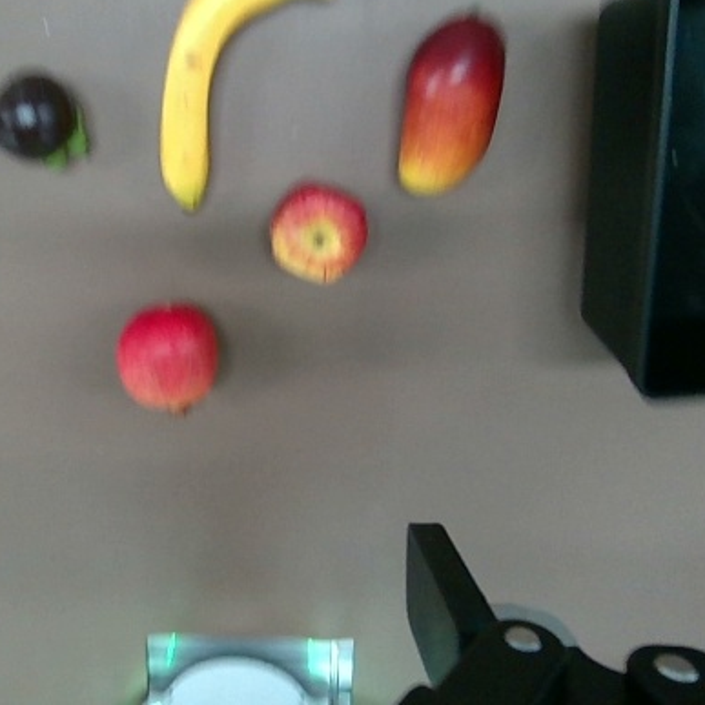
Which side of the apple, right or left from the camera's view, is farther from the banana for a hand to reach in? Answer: Right.
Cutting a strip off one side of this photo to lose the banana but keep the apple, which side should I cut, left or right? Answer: Left.
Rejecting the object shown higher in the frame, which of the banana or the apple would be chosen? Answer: The apple.
